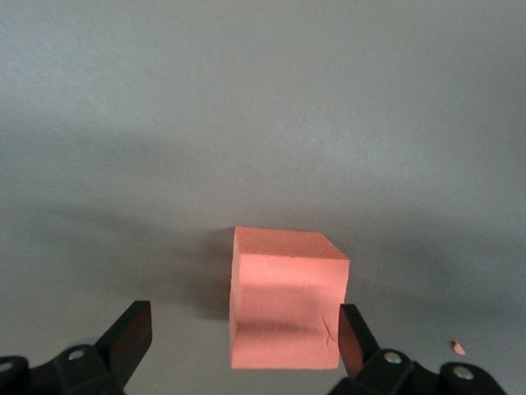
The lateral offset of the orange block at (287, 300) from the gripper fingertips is 21 millimetres to the right.
